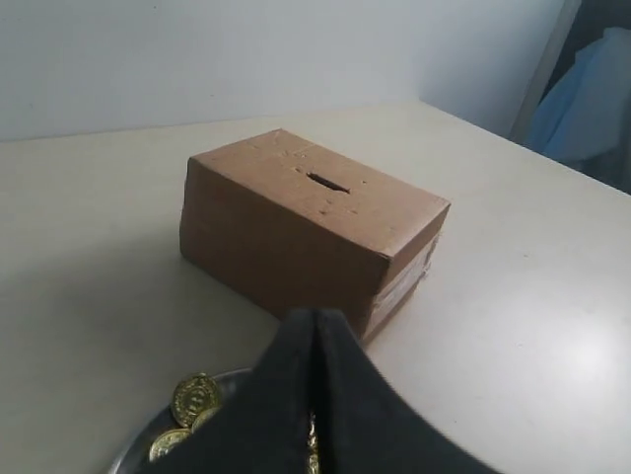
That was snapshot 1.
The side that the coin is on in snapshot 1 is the left.
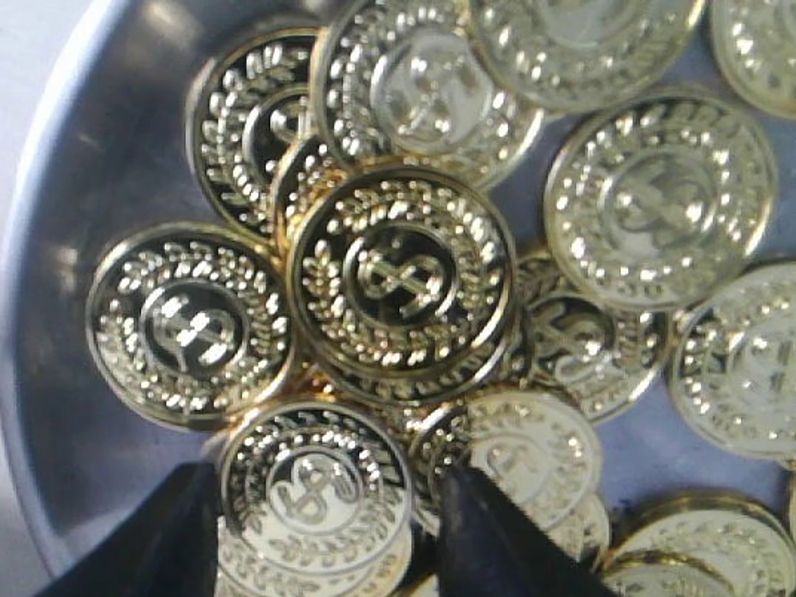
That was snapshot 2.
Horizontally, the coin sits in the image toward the right.
